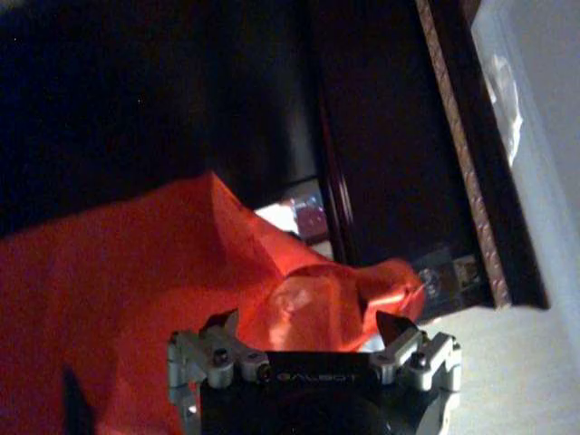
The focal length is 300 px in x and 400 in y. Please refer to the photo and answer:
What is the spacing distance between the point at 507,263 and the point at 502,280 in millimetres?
18

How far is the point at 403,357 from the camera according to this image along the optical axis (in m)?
0.14

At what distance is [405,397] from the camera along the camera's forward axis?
0.13 m

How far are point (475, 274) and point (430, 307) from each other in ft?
0.22

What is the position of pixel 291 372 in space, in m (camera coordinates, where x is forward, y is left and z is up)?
(0.132, 0.001, -0.051)

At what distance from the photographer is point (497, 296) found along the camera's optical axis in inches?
14.34

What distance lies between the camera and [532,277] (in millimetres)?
361

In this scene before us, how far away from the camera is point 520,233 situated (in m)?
0.37

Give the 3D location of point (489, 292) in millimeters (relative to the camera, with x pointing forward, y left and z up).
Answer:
(376, -251, -68)

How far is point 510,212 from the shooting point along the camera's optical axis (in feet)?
1.22

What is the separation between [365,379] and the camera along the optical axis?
13.0 cm

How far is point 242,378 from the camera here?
0.13 meters

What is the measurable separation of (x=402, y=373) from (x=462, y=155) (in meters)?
0.33

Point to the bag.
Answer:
(136, 298)
